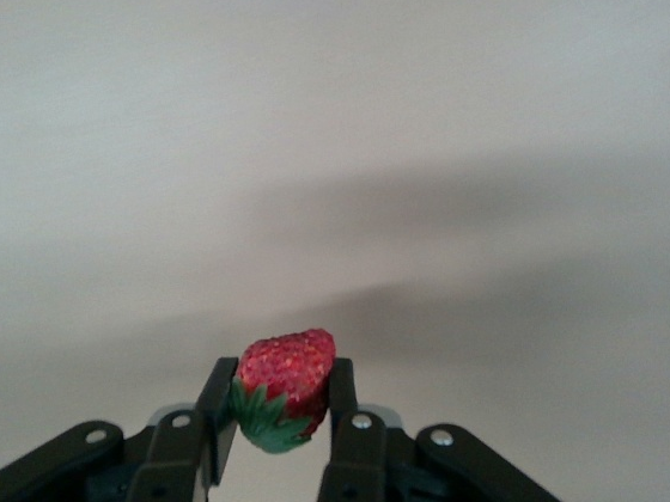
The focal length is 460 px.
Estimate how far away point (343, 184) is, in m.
0.224
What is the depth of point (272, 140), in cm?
22.1
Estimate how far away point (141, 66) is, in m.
0.216
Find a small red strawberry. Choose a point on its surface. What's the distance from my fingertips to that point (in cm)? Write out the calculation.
Where the fingertips would meet: at (285, 385), depth ≈ 16.4 cm
Small red strawberry: at (280, 399), depth ≈ 12.6 cm
Ahead = object depth - fingertip depth = 12.6 - 16.4 = -3.8 cm
Right of the fingertips ≈ 0.1 cm
Down from the fingertips ≈ -1.0 cm
Distance = √(ahead² + right² + down²) = √((-3.8)² + 0.1² + (-1.0)²) = 3.9 cm
